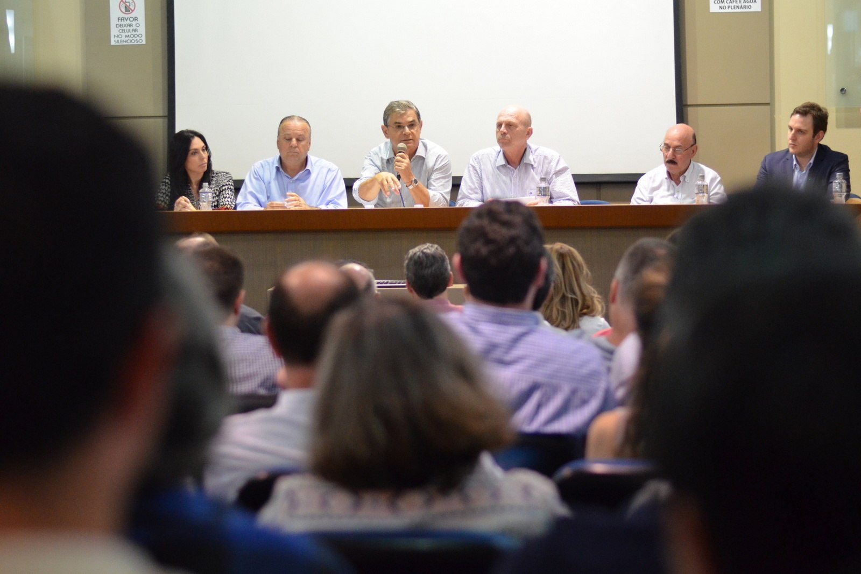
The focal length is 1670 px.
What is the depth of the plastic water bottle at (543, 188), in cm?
969.5
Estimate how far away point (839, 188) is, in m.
9.312
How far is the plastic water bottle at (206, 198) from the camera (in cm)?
985.2
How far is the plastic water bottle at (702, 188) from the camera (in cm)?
987.5
